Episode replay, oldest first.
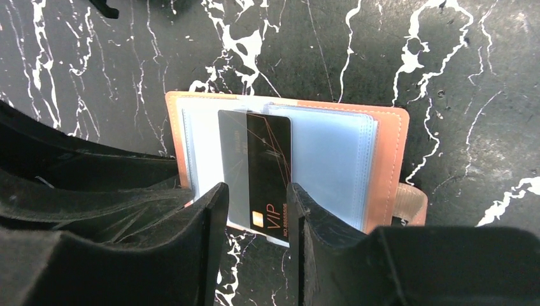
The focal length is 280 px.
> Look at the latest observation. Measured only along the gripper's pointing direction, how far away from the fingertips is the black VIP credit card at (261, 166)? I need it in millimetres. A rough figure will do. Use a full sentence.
The approach depth from the fingertips to the black VIP credit card at (261, 166) is about 27 millimeters.
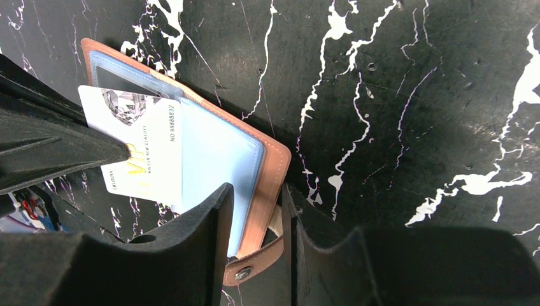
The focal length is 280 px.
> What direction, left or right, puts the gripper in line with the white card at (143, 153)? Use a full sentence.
To reach the white card at (143, 153), the hand has to go left.
